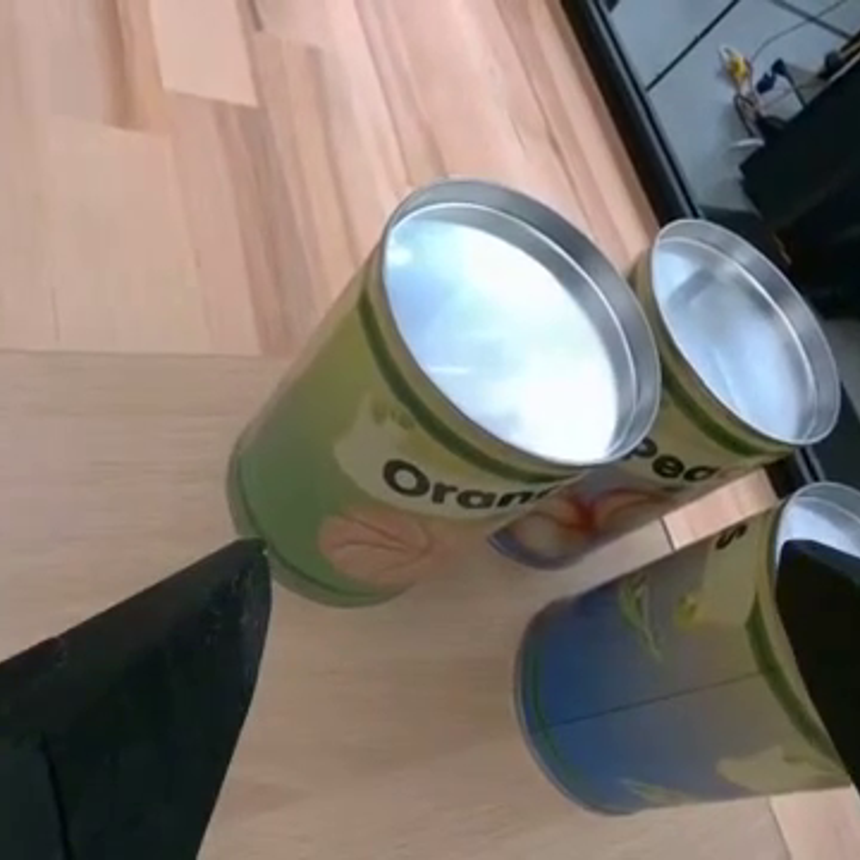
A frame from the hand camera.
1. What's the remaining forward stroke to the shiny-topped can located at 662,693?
Approx. 2.2 in.
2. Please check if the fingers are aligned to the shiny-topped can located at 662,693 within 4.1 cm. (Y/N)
N.
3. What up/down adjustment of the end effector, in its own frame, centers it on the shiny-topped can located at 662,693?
Down by 2.6 in.
